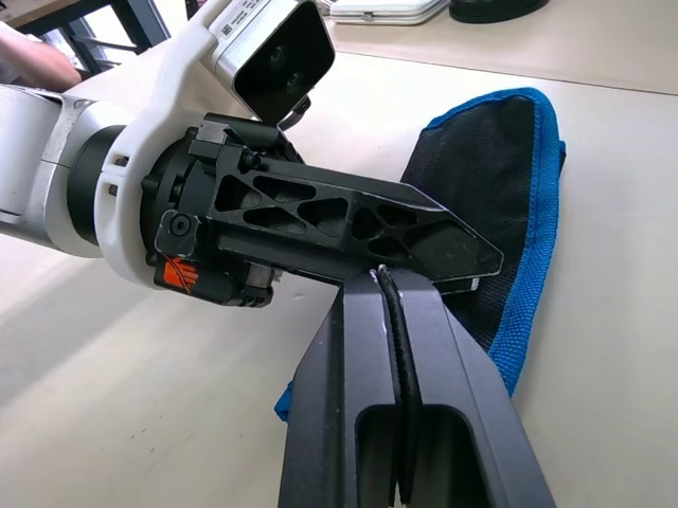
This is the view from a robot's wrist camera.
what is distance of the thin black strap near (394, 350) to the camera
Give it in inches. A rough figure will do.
Maybe 3 inches.
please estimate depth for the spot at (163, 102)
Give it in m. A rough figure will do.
Estimated at 0.13 metres.
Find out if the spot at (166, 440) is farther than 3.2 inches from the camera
Yes
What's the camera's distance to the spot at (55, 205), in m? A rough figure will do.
Estimated at 0.14 metres.
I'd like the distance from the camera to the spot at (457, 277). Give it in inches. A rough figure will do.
Close to 4 inches.
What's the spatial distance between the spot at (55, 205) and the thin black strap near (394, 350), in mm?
Best guess: 127 millimetres.
